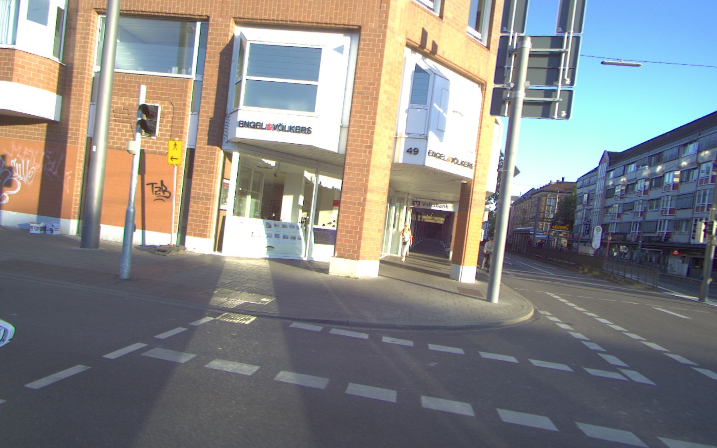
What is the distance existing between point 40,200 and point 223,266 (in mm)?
6857

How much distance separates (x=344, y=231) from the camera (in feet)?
32.9

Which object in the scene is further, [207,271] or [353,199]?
[353,199]

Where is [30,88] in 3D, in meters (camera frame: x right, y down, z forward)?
(-9.25, -3.92, 10.32)

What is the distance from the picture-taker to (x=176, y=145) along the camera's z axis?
976cm

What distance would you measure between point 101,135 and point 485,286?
11.9m

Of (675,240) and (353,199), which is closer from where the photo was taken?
(353,199)

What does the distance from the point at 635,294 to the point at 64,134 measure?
21449 mm

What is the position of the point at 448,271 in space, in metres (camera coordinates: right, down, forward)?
(3.65, 1.50, 15.23)

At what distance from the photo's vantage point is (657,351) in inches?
254

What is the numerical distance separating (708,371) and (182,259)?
34.6 ft

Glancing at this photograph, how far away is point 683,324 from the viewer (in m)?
9.28

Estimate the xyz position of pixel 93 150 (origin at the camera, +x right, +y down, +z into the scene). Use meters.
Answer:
(-6.73, -2.03, 9.30)

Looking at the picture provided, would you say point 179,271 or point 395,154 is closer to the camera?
point 179,271

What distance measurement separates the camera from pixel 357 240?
10002 mm

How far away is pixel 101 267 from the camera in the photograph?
7.55 m

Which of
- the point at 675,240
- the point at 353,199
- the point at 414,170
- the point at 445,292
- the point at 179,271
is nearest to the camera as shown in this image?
the point at 179,271

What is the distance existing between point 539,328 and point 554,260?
1123 inches

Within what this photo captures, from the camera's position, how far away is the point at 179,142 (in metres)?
9.73

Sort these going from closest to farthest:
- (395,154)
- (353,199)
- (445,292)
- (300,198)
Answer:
(445,292)
(353,199)
(395,154)
(300,198)

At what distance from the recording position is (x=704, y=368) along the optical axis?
5.63 metres

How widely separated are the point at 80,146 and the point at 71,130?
0.54 m

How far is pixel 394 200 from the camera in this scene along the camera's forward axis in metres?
18.7
